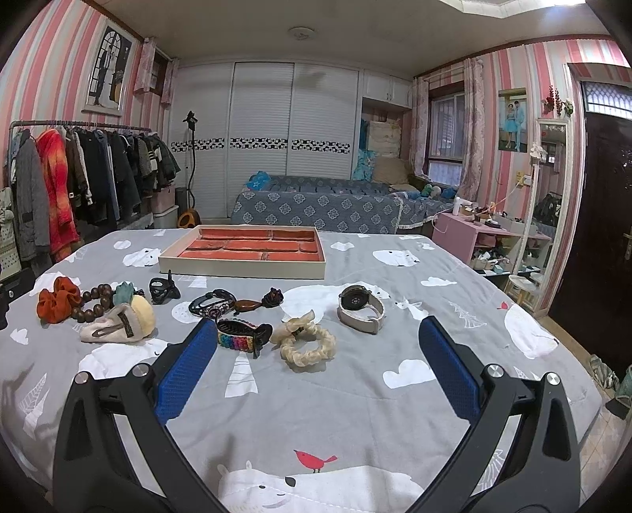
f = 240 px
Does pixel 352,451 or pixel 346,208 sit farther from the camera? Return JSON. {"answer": "pixel 346,208"}
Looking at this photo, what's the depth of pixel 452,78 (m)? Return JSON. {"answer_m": 2.32}
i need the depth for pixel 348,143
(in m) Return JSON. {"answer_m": 3.60}
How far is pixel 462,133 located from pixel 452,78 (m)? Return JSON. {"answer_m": 0.81}
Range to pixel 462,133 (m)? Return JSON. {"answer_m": 2.60}
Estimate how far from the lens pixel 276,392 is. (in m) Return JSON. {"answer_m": 0.21}
